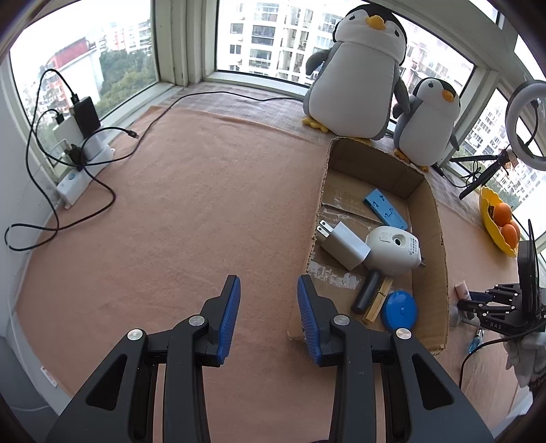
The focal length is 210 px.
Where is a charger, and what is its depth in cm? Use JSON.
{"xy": [342, 243], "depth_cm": 20.5}
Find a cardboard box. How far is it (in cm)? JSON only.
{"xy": [357, 168], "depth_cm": 29.4}
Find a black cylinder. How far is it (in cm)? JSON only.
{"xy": [374, 277], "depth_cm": 20.5}
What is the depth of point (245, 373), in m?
0.163
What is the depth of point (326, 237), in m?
0.229
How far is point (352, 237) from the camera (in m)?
0.208
